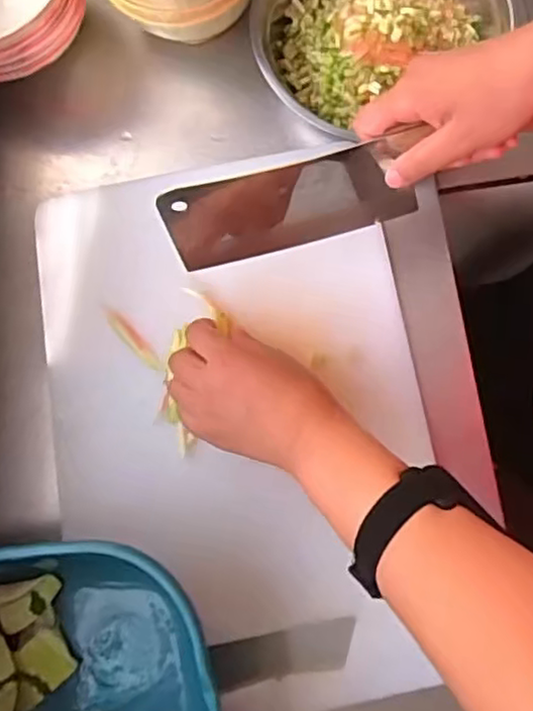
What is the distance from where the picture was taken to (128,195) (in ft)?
1.904

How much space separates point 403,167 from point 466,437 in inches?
9.61

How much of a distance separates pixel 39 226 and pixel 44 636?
32.3 cm

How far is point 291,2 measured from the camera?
1.827 ft

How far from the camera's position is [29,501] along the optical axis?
0.592 m

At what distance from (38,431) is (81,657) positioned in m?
0.181

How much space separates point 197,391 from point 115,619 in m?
0.184

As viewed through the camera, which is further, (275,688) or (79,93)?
(79,93)

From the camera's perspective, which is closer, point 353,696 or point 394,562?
point 394,562

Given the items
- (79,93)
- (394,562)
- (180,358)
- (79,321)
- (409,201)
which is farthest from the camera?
(79,93)

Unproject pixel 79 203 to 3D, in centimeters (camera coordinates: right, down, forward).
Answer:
(-16.6, -13.8, 58.3)

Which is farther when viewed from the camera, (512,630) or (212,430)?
(212,430)

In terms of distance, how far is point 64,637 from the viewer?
542 mm

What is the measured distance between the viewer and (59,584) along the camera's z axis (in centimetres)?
54.5

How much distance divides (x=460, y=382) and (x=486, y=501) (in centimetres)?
9.5

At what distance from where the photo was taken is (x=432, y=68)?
0.360 meters

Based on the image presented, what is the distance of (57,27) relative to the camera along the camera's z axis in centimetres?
51.4

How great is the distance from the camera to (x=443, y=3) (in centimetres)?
54.4

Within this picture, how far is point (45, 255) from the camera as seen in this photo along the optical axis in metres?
0.585

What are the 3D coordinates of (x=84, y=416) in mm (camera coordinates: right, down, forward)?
(-145, 44, 559)

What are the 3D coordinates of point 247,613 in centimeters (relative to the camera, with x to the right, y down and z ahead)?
(-1.1, 18.6, 53.7)

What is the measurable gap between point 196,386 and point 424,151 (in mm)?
234

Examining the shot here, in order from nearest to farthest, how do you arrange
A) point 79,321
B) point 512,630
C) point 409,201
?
point 512,630 → point 409,201 → point 79,321
